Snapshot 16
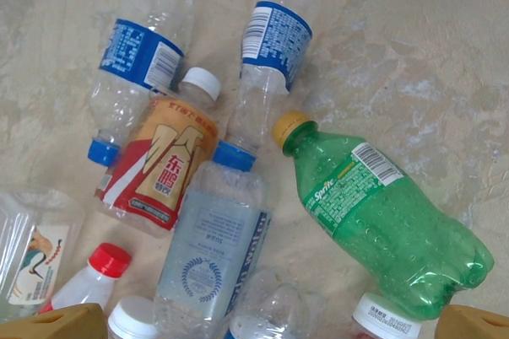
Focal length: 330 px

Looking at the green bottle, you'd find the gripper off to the left in this shot.
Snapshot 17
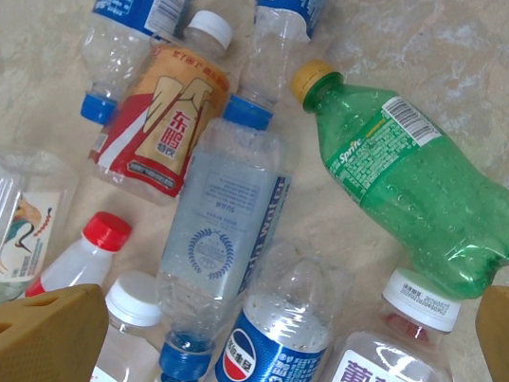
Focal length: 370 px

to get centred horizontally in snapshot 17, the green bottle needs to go left.
